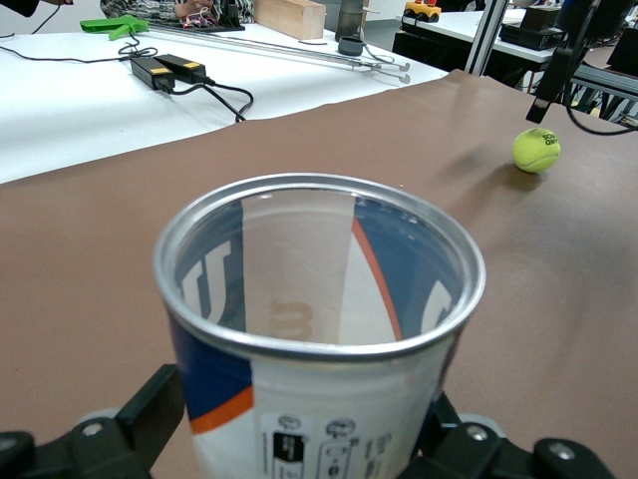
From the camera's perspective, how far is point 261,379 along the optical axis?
8.9cm

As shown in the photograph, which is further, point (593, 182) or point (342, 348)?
point (593, 182)

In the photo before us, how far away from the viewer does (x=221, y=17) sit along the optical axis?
115.7cm

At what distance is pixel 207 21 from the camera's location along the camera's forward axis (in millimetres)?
1138

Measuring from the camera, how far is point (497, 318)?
35.9 cm

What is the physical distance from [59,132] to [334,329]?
583mm

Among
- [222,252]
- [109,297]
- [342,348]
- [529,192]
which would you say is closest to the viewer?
[342,348]

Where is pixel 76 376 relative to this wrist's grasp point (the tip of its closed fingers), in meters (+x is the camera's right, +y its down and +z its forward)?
(-0.165, 0.032, 0.109)

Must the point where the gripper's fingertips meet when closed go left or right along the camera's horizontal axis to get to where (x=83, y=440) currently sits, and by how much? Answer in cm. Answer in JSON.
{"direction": "left", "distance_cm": 5.2}

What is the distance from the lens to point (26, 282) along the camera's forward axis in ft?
1.088

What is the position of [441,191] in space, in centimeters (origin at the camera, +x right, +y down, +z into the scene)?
(16.3, -7.2, 53.0)

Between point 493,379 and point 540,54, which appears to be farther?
point 540,54

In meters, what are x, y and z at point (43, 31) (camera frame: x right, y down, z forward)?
(-0.703, -0.535, 0.968)

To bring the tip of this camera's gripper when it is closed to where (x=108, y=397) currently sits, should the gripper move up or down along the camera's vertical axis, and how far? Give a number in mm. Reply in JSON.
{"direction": "down", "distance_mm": 44}

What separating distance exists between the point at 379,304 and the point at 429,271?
3.0cm

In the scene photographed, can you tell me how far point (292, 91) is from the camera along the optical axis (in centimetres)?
79.3

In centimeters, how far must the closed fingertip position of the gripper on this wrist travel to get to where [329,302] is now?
3.9

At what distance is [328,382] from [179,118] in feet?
2.117

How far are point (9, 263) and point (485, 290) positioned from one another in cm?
45.1

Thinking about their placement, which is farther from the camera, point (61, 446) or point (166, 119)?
point (166, 119)

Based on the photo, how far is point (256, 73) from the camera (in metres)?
0.859

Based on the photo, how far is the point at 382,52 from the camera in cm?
112.3

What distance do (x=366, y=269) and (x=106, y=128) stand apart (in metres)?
0.580

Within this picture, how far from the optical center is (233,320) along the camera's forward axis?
16.0 cm

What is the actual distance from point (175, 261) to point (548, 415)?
301mm

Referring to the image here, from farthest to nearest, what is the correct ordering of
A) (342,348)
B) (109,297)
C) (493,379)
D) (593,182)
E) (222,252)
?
1. (593,182)
2. (109,297)
3. (493,379)
4. (222,252)
5. (342,348)

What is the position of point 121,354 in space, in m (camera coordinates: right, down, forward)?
(-0.152, 0.084, 0.290)
